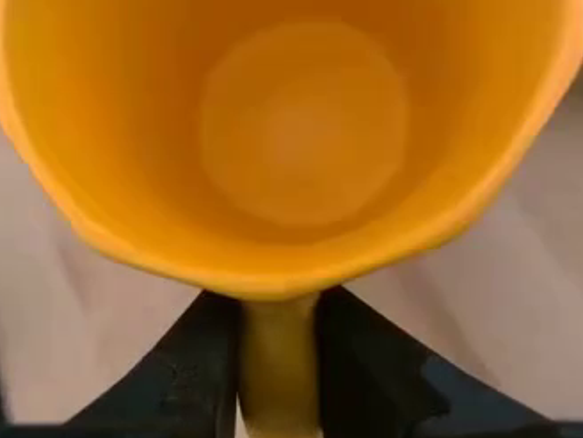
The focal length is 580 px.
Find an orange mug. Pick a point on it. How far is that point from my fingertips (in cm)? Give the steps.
Where the fingertips would meet: pixel (280, 300), depth ≈ 10.9 cm
Orange mug: pixel (288, 47), depth ≈ 14.0 cm
Forward = object depth − fingertip depth = 14.0 − 10.9 = 3.1 cm
Right of the fingertips ≈ 0.5 cm
Down from the fingertips ≈ -5.6 cm
Total distance = √(forward² + right² + down²) = √(3.1² + 0.5² + (-5.6)²) = 6.4 cm
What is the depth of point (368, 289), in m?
0.23
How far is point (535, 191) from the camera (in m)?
0.22
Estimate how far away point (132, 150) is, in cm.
12.0
